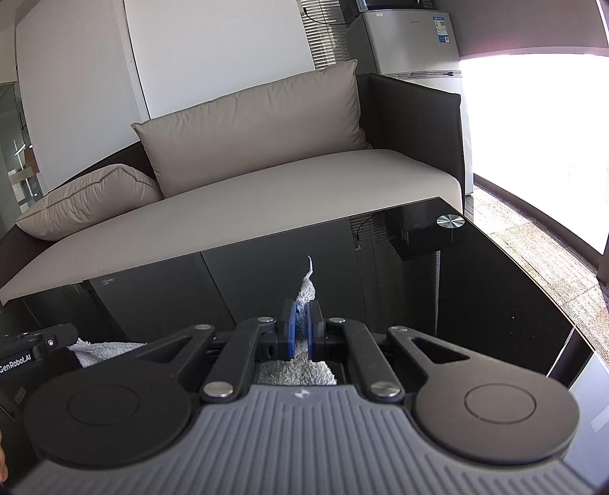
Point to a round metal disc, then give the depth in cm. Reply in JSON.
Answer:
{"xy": [450, 221], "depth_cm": 33.9}

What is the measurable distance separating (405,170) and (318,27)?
1.399 metres

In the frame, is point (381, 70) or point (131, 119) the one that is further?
point (131, 119)

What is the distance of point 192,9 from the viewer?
1.039 metres

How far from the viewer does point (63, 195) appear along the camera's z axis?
3.440ft

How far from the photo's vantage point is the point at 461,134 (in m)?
0.549

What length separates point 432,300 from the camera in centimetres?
23.0

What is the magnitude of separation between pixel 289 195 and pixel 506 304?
57.7cm

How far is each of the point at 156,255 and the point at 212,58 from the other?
1139mm

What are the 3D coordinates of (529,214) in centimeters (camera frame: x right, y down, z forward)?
(113.6, -13.8, 106.8)

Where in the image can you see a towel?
[306,295]

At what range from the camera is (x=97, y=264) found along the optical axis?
637 mm

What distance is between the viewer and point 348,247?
34.6 cm

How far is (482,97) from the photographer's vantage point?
1068 millimetres

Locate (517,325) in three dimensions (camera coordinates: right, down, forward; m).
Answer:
(0.175, 0.067, 0.173)

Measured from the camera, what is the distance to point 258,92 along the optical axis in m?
1.006

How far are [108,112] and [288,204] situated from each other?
4.596 ft

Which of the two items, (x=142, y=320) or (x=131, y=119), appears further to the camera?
(x=131, y=119)
